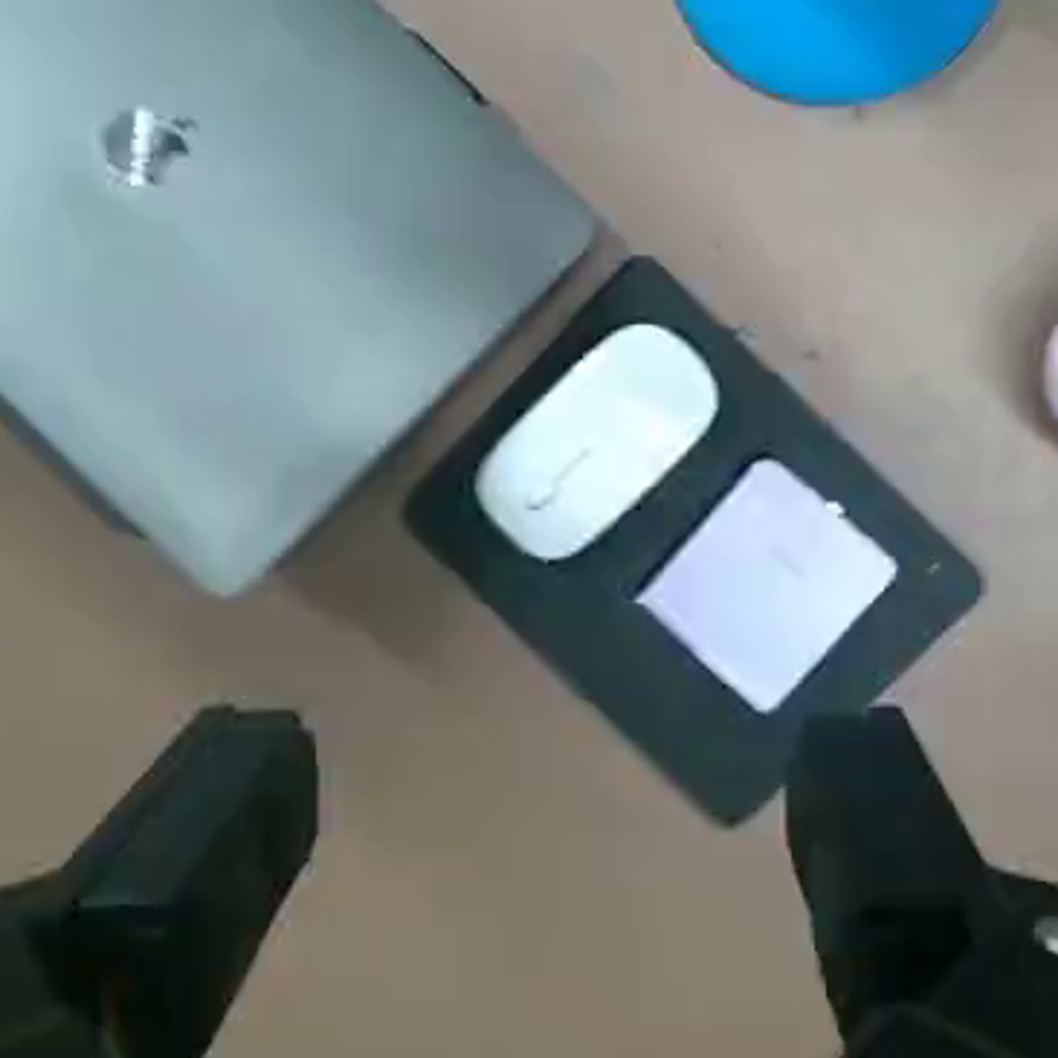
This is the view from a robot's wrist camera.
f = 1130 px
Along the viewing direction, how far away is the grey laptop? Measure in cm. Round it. Around 44 cm.
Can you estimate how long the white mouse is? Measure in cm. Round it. It measures roughly 11 cm.
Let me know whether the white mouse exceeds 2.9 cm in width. Yep.
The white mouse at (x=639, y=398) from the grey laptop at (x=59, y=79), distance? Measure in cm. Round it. About 26 cm, straight-line.
